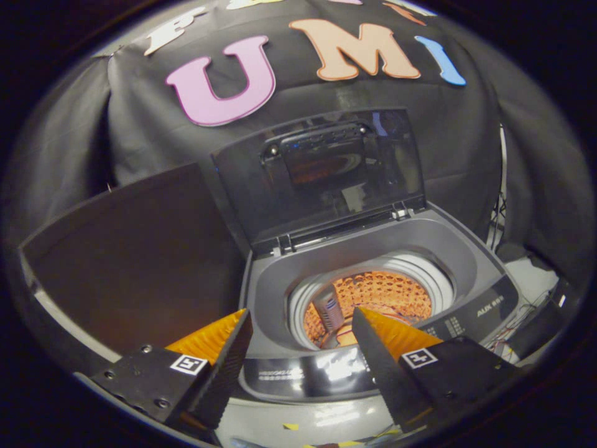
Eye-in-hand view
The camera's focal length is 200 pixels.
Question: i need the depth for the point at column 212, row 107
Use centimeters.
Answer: 43.0 cm

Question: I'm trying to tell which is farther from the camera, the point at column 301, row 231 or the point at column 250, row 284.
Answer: the point at column 301, row 231

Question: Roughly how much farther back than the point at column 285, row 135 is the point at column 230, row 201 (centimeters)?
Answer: 5.3 cm

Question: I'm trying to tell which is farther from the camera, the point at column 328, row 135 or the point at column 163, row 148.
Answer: the point at column 163, row 148

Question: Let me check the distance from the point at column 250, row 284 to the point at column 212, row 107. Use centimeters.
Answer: 51.3 cm

